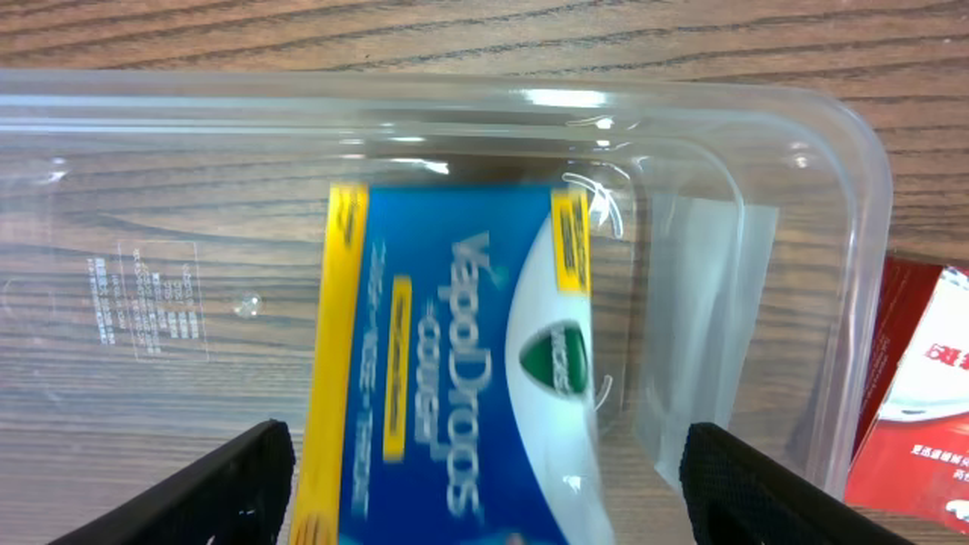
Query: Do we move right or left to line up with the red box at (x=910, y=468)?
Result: right
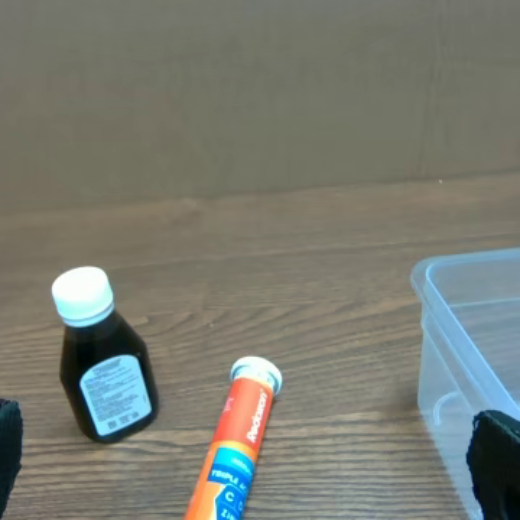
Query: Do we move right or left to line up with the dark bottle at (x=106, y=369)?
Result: left
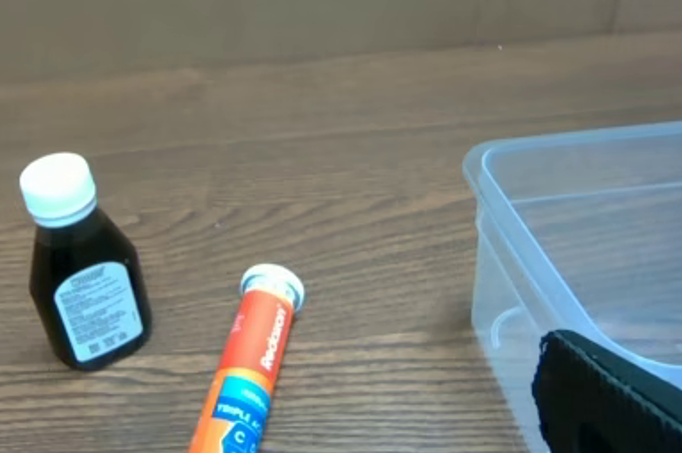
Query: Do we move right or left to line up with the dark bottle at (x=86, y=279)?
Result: left
